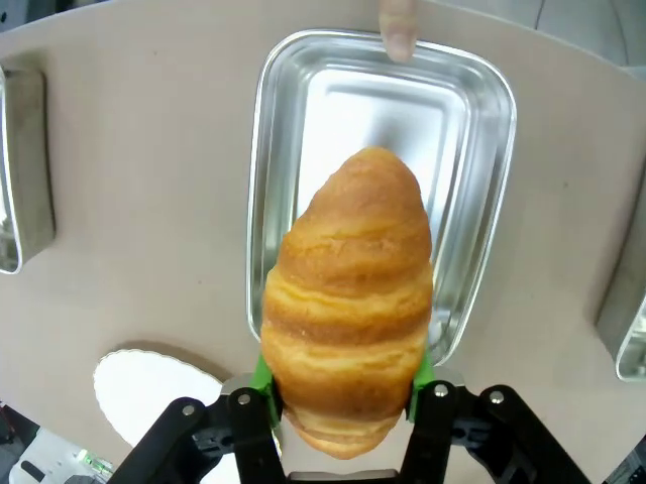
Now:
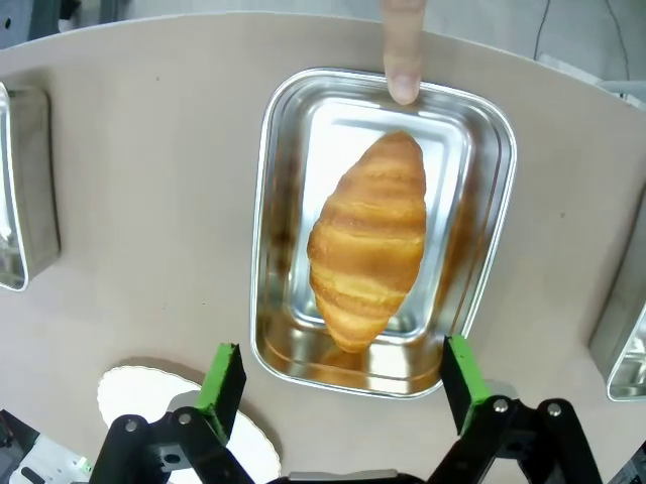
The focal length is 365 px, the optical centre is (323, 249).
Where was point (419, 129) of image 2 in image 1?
[417, 95]
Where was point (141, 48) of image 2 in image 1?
[136, 25]
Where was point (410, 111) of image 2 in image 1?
[408, 75]
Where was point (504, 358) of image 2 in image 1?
[509, 336]
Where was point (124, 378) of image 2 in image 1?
[121, 363]
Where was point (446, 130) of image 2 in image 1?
[445, 96]
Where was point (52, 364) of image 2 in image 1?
[50, 352]
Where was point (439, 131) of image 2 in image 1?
[438, 97]
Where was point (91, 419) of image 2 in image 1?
[89, 409]
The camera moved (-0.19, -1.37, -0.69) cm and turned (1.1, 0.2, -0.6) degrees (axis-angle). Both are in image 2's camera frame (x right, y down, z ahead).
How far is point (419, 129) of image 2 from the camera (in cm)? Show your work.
Same point in image 1: (417, 95)
Lens distortion: too large to triangulate
Estimated depth ≈ 20.8 cm
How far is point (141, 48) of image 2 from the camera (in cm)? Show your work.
Same point in image 1: (136, 25)
Lens distortion: too large to triangulate
Estimated depth ≈ 21.1 cm
